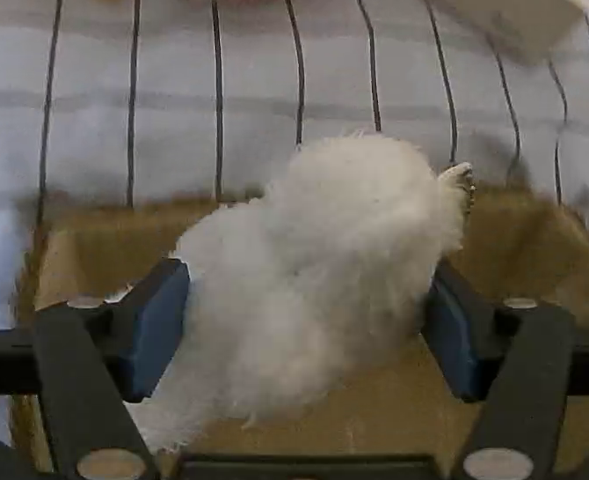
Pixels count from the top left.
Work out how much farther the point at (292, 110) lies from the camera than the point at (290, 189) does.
About 0.127 m.

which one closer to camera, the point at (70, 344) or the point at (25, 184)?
The point at (70, 344).

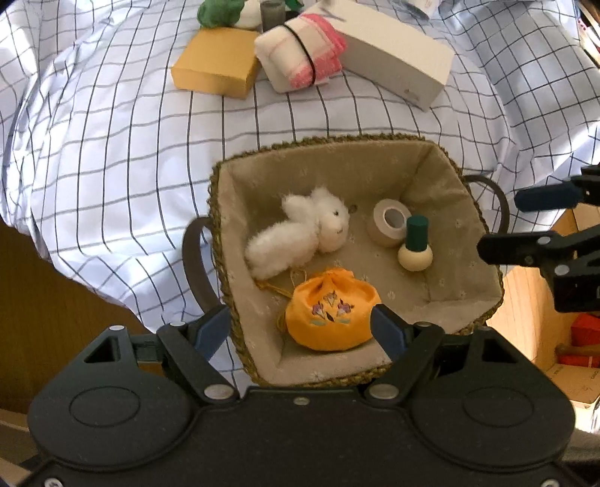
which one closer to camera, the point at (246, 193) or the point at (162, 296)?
The point at (246, 193).

